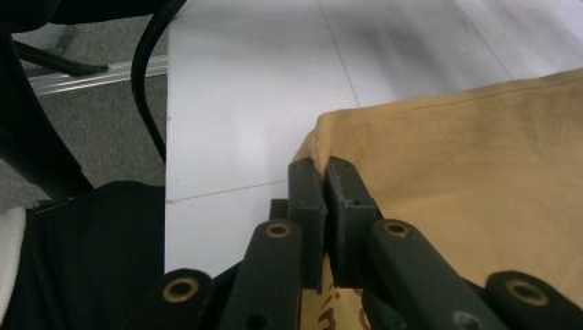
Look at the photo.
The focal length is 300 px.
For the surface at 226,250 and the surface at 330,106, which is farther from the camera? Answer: surface at 330,106
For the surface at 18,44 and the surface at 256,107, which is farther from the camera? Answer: surface at 18,44
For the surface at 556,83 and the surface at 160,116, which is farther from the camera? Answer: surface at 160,116
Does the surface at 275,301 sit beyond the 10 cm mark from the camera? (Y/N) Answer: N
